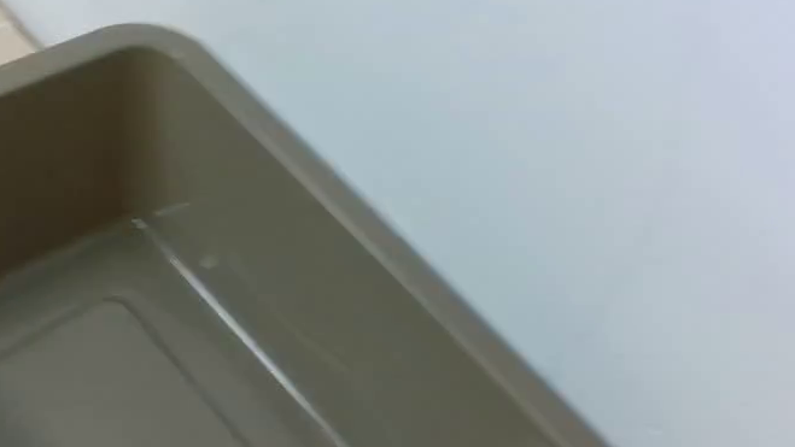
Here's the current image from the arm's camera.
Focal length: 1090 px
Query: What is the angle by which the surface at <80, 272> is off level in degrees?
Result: 1
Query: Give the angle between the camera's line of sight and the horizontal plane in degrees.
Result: 46
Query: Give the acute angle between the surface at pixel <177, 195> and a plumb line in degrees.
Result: 6
